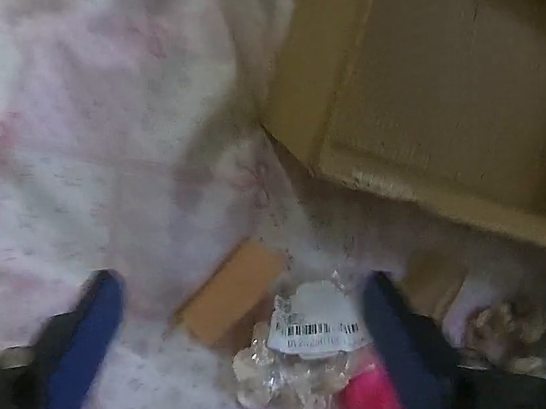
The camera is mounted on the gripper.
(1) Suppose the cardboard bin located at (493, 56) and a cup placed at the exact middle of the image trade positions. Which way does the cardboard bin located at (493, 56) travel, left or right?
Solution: left
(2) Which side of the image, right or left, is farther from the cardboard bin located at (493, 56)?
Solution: left
